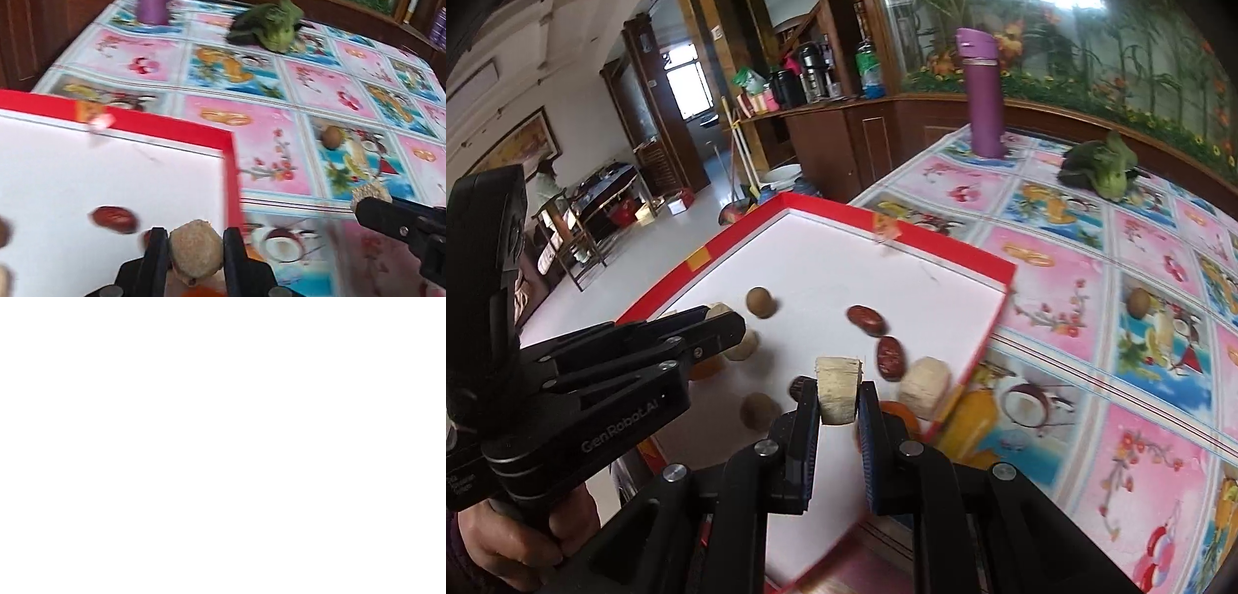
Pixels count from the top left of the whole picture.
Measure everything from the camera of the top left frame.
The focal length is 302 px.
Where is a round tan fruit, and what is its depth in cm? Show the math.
Position in the image: (196, 252)
Endpoints: (185, 223), (208, 277)
Apparent size = sqrt((208 - 185)**2 + (277 - 223)**2) = 59 px
Real size ~ 2.3 cm
Depth = focal length * real size / apparent size = 302 * 2.3 / 59 = 11.8 cm
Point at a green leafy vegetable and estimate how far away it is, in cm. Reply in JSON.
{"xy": [270, 28], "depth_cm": 43.1}
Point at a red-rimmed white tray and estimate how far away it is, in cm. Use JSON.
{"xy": [108, 126], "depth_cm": 25.1}
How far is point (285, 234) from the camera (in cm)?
21.9
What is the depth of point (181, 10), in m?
0.545
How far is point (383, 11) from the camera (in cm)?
118.4
